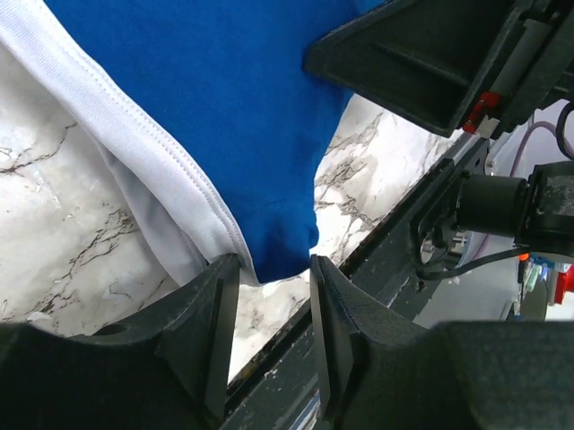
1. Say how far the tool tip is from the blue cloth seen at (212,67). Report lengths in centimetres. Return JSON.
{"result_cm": 8.6}
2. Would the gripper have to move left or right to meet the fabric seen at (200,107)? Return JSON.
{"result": "left"}
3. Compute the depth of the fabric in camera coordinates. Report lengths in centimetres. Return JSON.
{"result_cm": 14.3}
